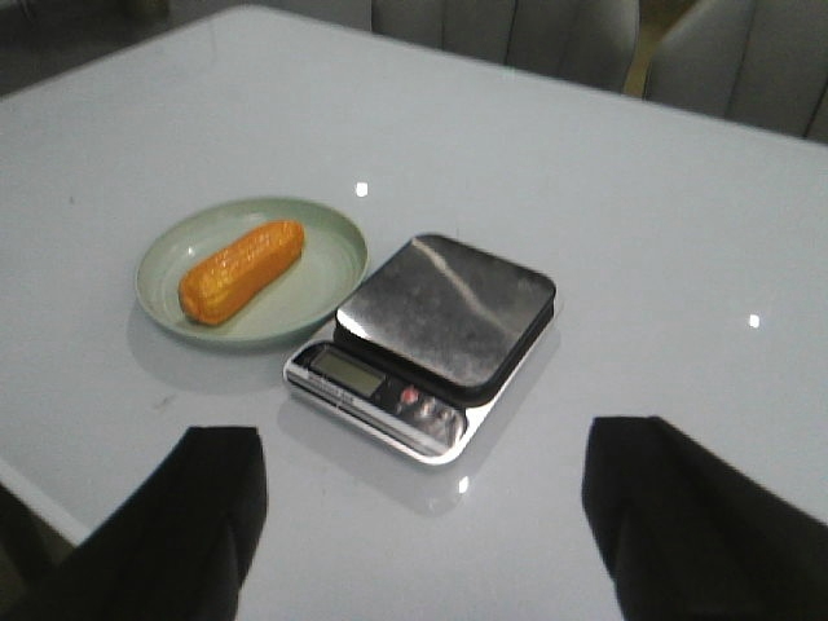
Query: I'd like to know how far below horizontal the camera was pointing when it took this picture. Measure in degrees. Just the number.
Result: 42
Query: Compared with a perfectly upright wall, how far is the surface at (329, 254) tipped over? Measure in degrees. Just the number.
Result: 79
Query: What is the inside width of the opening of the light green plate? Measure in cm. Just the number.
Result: 19.2
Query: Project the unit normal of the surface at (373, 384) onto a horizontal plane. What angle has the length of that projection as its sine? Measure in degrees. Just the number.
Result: 2
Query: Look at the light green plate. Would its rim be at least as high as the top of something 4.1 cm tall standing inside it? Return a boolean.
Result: false
